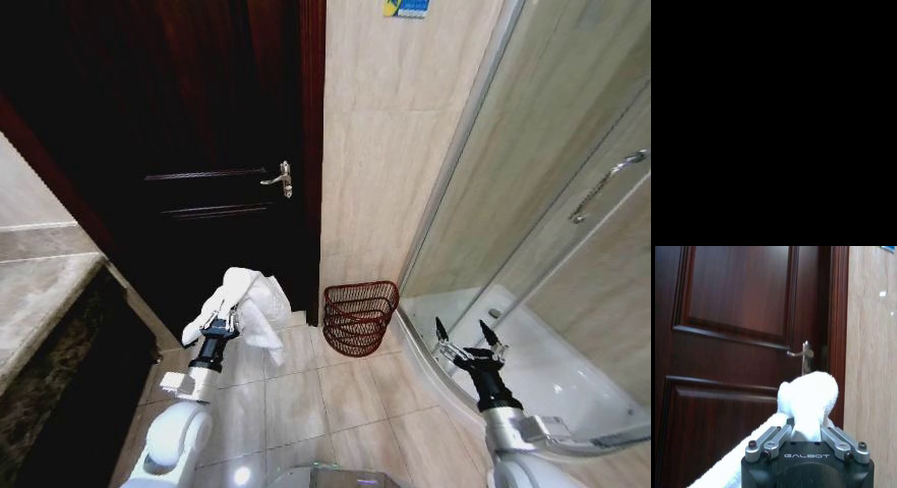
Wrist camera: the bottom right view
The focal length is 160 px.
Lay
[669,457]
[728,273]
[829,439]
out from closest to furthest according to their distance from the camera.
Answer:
1. [829,439]
2. [669,457]
3. [728,273]

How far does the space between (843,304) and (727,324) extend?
1.536 ft

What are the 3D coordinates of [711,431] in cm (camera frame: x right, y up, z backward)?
(-23.6, -18.0, -63.0)

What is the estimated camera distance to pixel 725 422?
642 millimetres

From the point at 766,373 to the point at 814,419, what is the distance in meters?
0.522

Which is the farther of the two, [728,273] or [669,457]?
[728,273]

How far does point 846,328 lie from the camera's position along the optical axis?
0.635m

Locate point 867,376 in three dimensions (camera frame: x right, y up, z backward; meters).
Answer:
(0.389, -0.028, -0.655)

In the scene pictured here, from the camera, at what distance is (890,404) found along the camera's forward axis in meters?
0.668

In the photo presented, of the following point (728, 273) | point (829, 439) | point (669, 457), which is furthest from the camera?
point (728, 273)

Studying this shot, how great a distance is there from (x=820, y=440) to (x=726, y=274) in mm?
665

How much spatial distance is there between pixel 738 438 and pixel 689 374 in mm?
252

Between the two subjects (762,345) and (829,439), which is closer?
(829,439)

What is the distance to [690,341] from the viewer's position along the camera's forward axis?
634 mm

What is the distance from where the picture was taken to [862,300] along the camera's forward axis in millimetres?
674

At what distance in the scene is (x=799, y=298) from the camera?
2.402 ft

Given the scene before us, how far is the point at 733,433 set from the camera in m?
0.644

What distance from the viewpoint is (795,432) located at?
0.513ft

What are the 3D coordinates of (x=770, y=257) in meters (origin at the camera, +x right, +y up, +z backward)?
(-0.024, 0.358, -0.720)

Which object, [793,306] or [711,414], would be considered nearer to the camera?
[711,414]

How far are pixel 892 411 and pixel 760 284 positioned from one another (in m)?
0.706

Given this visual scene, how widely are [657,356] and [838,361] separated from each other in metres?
0.653

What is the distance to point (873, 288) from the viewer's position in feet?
2.264
